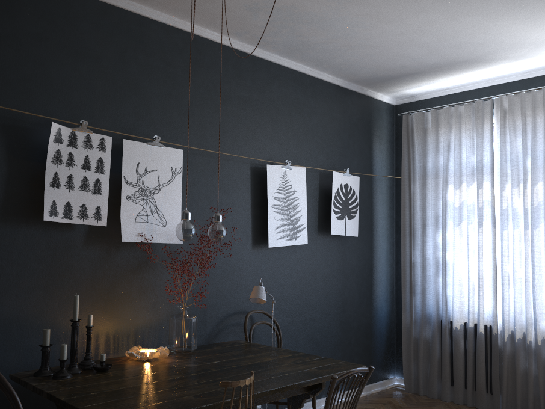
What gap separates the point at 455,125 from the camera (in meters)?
5.06

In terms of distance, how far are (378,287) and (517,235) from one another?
144 cm

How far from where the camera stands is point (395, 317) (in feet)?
18.3

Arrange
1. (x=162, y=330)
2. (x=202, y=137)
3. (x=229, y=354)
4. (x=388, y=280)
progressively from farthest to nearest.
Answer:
1. (x=388, y=280)
2. (x=202, y=137)
3. (x=162, y=330)
4. (x=229, y=354)

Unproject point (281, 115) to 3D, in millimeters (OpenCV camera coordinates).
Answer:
(79, -750, 4515)

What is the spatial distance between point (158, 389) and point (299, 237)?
85.5 inches

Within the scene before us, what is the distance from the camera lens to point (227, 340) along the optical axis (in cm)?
398

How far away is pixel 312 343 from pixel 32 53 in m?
3.15

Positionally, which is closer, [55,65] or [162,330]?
[55,65]

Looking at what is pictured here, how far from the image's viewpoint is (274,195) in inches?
168

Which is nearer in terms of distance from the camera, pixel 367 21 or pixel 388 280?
pixel 367 21

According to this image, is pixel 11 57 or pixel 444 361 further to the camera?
pixel 444 361

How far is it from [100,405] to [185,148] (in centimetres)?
199

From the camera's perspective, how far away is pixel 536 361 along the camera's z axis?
443cm

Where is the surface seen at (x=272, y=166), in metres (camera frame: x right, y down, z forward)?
(0.00, -0.30, 4.27)

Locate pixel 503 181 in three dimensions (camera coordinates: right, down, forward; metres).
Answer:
(2.01, -0.20, 4.67)

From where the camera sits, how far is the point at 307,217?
4.68m

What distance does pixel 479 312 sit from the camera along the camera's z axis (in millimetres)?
4759

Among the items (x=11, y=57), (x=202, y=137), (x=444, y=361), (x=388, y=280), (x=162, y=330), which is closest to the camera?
(x=11, y=57)

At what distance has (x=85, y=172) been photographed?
316 centimetres

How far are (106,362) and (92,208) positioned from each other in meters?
0.90

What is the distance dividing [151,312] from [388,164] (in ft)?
10.3

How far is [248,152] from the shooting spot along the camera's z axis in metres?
4.22
